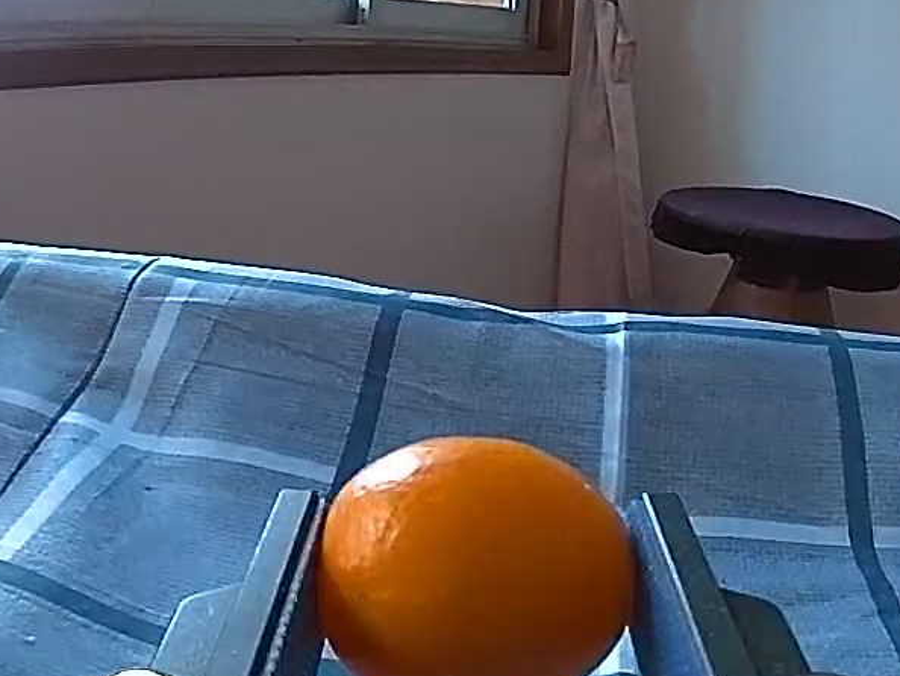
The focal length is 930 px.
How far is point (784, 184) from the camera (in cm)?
239.7
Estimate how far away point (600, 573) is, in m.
0.10
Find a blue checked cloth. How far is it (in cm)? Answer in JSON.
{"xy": [85, 432], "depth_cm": 36.5}
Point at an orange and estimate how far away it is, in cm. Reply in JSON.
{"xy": [473, 569], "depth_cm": 9.9}
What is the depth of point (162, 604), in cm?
27.9
